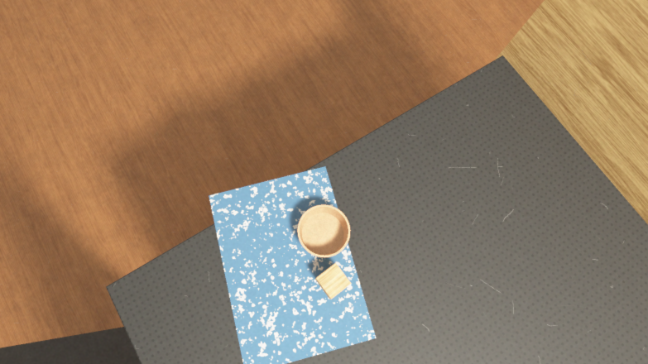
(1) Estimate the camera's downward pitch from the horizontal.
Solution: 74 degrees
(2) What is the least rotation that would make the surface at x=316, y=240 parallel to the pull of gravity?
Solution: 90 degrees
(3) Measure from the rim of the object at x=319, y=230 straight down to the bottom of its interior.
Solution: 31 mm
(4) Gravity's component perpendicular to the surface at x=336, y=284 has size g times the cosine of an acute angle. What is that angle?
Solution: 0 degrees
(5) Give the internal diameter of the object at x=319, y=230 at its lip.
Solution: 77 mm
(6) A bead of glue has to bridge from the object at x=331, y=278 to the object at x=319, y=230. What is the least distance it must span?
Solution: 11 mm
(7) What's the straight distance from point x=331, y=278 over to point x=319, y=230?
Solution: 86 mm
